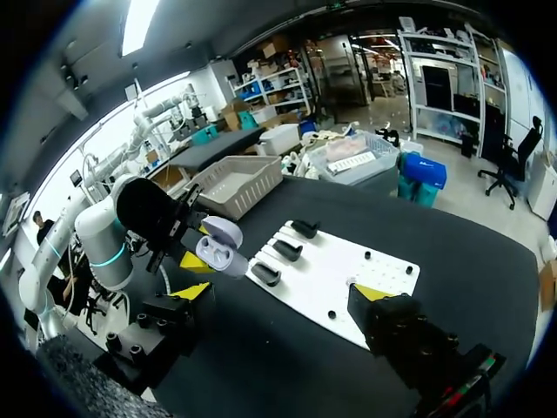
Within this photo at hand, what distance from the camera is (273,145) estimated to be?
1.703 m

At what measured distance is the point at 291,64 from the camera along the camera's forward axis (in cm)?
248.8

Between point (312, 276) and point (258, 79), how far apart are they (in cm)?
439.9

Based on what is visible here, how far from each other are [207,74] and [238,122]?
2.391 m

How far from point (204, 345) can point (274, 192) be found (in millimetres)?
447

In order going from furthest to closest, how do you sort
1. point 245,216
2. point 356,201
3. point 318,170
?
point 318,170 > point 245,216 > point 356,201

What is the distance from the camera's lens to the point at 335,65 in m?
3.711

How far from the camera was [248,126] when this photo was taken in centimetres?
291.1

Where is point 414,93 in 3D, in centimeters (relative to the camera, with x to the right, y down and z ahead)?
(196.6, -185.9, 170.1)

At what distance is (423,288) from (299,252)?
229 millimetres

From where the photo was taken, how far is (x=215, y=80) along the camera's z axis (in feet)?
11.983

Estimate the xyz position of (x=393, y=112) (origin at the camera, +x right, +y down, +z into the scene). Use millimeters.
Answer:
(2688, -2556, 3280)

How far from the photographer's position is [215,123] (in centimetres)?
364.9

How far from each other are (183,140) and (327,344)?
392.3 cm

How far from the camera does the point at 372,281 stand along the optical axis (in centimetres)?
25.6

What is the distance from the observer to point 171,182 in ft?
9.413

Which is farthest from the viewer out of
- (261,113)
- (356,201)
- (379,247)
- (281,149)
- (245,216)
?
(261,113)

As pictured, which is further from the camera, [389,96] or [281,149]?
[389,96]

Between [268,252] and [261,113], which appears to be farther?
[261,113]

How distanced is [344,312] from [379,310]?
20.4cm

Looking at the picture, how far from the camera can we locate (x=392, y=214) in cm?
35.1

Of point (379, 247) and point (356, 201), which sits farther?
point (356, 201)

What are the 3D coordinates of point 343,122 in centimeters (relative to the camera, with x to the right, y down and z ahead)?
(131.4, -207.6, 341.0)
